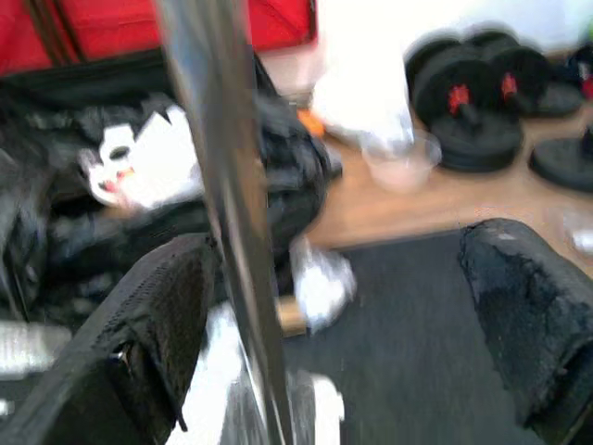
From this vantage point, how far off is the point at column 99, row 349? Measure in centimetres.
6.0
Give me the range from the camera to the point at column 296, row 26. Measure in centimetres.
98.7
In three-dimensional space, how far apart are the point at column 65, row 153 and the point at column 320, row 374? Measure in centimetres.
58.4
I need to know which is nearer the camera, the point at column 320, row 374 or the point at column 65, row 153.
point at column 320, row 374
